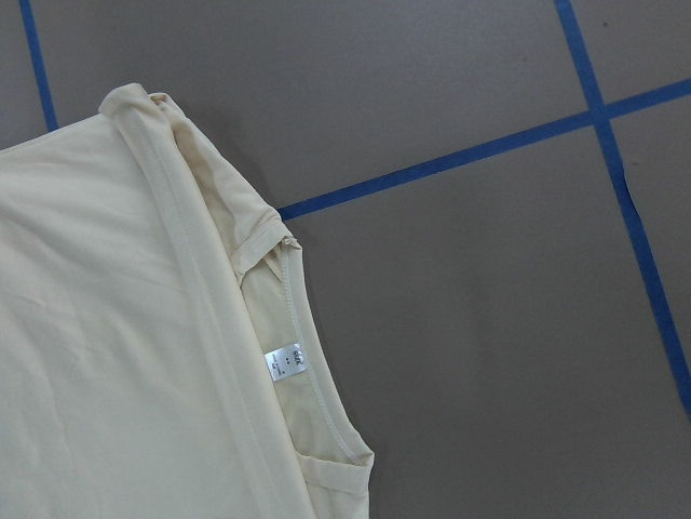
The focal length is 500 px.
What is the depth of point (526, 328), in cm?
33.5
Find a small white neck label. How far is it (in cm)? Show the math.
Location: (286, 361)
Edge pixels: (269, 368), (303, 354)
Apparent size = √((303 - 269)² + (368 - 354)²) = 37 px
True size ≈ 2.7 cm
Distance = focal length · true size / apparent size = 500 · 2.7 / 37 = 36.5 cm
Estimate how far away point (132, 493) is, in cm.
37.6
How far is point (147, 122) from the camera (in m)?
0.367
